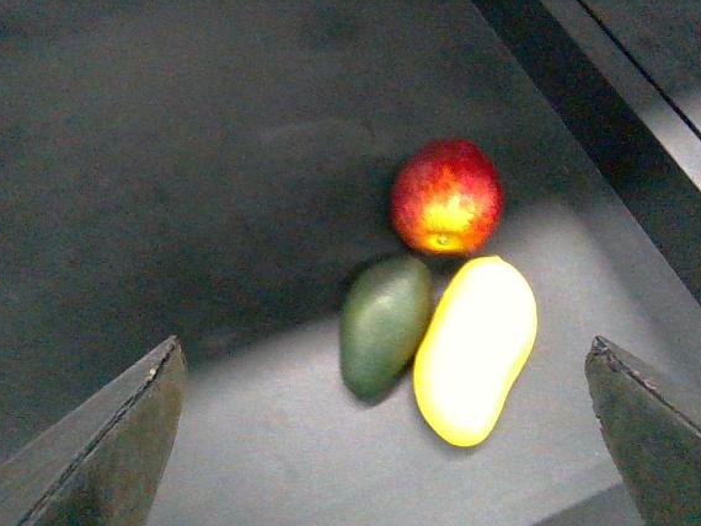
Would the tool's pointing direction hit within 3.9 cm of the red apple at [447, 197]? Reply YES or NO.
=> NO.
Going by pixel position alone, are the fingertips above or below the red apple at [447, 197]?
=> The fingertips appear below the red apple at [447, 197] in the image.
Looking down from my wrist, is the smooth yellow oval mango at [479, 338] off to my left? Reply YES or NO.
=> NO.
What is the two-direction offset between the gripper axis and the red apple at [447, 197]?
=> The gripper should go 63 mm right and 66 mm down.
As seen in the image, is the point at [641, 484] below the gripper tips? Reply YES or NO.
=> YES.
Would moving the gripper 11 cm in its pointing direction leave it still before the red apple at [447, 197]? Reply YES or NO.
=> YES.
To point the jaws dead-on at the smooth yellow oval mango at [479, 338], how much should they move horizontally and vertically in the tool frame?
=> Go 80 mm right and 135 mm down.
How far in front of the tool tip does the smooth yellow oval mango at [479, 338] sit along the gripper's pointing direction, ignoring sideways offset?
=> 156 mm along the approach axis.
